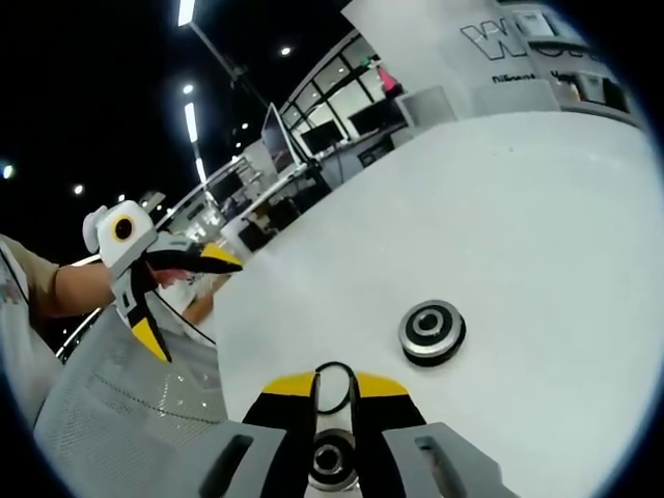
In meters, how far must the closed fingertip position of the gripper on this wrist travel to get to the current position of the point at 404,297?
0.08

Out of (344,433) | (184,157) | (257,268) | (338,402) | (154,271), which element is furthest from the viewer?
(184,157)

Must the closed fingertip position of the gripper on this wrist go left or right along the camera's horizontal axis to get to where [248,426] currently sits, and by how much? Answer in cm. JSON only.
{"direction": "left", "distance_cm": 3.5}

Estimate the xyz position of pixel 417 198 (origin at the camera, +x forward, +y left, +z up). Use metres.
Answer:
(0.311, -0.129, 0.100)

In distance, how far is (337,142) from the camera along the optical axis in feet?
7.39

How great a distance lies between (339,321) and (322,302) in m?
0.04

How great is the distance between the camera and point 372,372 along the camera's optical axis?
13.9cm

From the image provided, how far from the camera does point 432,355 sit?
111 millimetres

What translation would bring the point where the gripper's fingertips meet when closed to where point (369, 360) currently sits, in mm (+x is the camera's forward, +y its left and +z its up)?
(23, -22, -9)

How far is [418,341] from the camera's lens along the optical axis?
0.12 m

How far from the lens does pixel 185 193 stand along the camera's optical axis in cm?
356.0

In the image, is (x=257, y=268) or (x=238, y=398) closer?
(x=238, y=398)

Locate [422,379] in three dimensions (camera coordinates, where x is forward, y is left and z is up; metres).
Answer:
(0.115, -0.055, -0.072)

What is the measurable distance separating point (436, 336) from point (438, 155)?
480mm

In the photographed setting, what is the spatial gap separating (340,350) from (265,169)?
451.4cm

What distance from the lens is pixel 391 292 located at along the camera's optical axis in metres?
0.19

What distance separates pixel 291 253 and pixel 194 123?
3.04 metres

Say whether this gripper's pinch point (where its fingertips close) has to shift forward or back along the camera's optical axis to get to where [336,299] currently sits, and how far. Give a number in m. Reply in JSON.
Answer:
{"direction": "forward", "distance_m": 0.102}

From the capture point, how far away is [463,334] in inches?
4.46

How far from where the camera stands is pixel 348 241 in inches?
12.66

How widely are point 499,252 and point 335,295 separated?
0.17 m

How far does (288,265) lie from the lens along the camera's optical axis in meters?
0.37

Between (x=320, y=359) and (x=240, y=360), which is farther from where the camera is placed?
(x=240, y=360)

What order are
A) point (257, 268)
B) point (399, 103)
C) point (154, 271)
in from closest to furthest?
point (154, 271) → point (257, 268) → point (399, 103)

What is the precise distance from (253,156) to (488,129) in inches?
175.67

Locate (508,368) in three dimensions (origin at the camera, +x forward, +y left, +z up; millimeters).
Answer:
(85, -101, -61)

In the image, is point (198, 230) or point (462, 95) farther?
point (198, 230)
